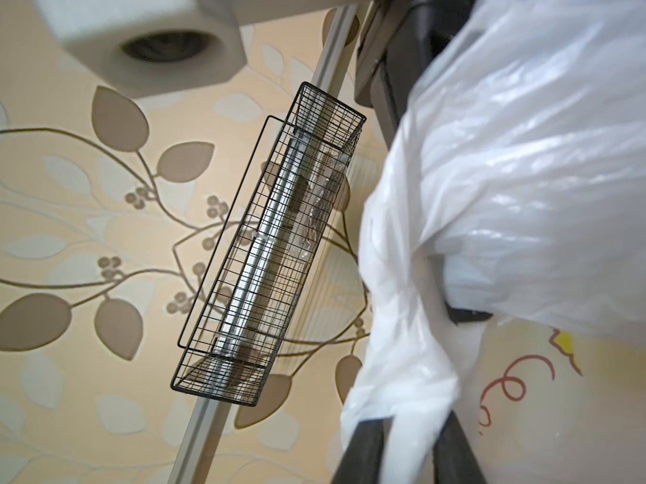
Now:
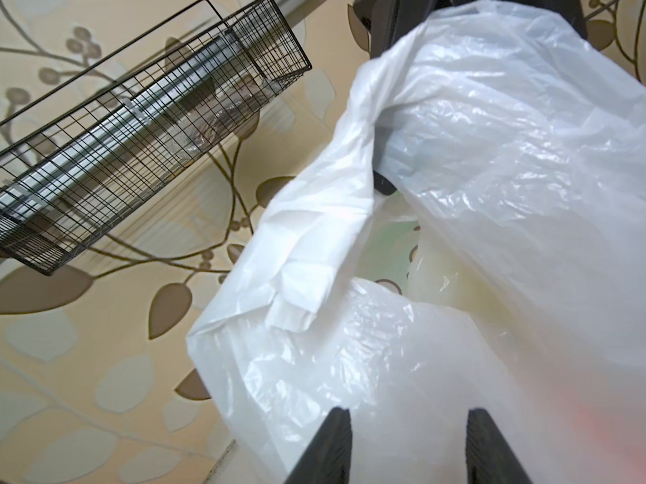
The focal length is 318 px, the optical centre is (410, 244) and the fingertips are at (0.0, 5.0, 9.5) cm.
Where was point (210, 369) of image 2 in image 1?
out of view
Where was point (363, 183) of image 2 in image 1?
[431, 369]
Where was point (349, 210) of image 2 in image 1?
[426, 401]
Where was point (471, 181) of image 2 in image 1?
[609, 276]
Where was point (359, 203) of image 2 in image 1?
[436, 390]
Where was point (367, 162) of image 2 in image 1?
[426, 337]
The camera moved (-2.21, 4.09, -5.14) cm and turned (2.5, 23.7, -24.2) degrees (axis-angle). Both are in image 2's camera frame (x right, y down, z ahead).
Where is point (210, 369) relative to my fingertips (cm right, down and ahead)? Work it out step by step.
Match in image 1: out of view, so can't triangulate
Depth ≈ 11.0 cm
Right of the camera ≈ -6.9 cm
Down from the camera ≈ 4.1 cm
Offset = (right, down, depth) - fingertips = (-6.9, 4.1, 11.0) - (0.0, 5.0, 9.5) = (-6.9, -0.9, 1.5) cm
Would the fingertips close on that exact spot? no
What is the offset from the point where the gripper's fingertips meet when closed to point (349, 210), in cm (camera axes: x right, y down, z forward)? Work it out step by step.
Match in image 1: (426, 401)
Lens distortion: small
With the camera's turn undone = (426, 401) rotated by (-2.5, -23.7, 24.2) degrees = (210, 400)
Parallax in y = 400 - 210 = 190 px
Pixels from centre = 400 - 244 = 156 px
Depth = (focal length * move down - pixels from centre * move ahead) / parallax = (318 * 4.09 - 156 * (-5.14)) / 190 = (1300.62 - (-801.84)) / 190 = 2102.46 / 190 = 11.1 cm
Right of the camera = (x - centre x) * depth / focal length = (349 - 410) * 11.1 / 318 = -2.1 cm
Down from the camera = (y - centre y) * depth / focal length = (210 - 244) * 11.1 / 318 = -1.2 cm
Offset = (right, down, depth) - fingertips = (-2.1, -1.2, 11.1) - (0.0, 5.0, 9.5) = (-2.1, -6.2, 1.6) cm
Would the fingertips close on that exact spot? no
